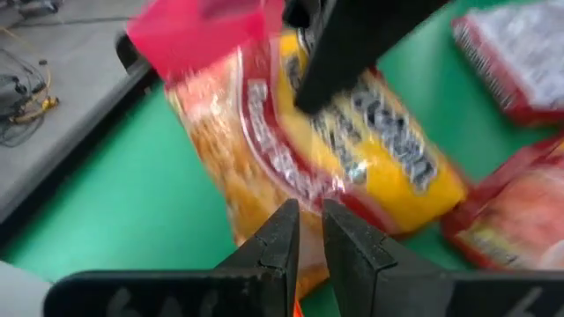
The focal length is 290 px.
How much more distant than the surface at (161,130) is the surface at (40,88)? 215.2 centimetres
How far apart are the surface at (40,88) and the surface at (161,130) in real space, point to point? 297.5 centimetres
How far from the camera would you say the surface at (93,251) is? 18.0 centimetres
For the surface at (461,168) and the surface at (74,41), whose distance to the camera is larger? The surface at (74,41)
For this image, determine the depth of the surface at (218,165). 13.2 centimetres
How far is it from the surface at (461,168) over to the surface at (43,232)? 28.2 centimetres
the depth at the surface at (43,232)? 19.9 centimetres
